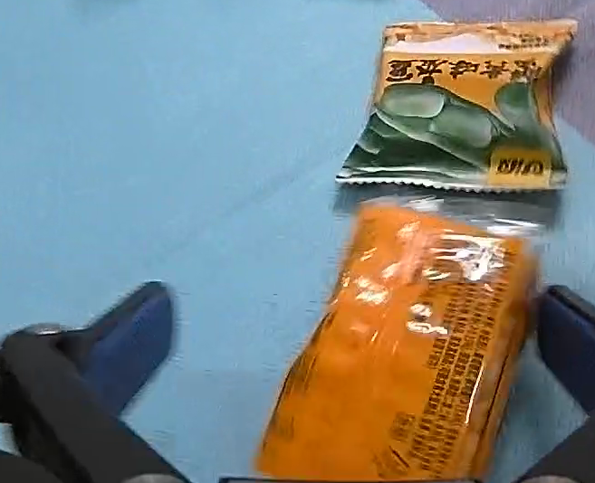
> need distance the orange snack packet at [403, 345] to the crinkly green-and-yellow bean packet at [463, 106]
~9.4 cm.
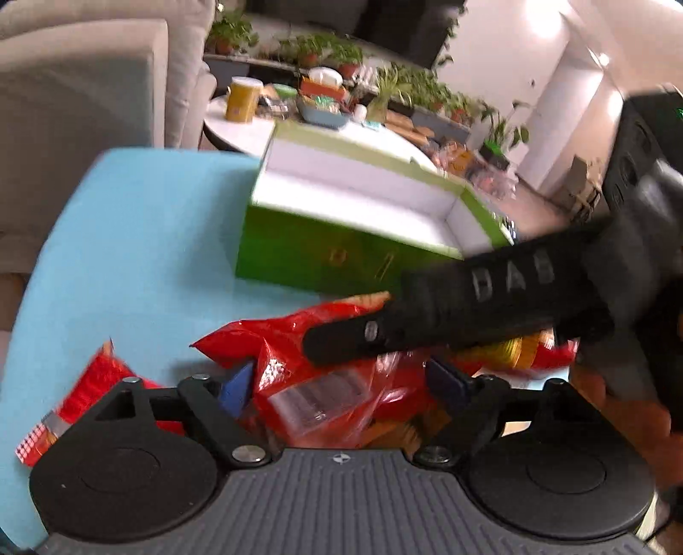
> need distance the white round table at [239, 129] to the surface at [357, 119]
~53.9 cm.
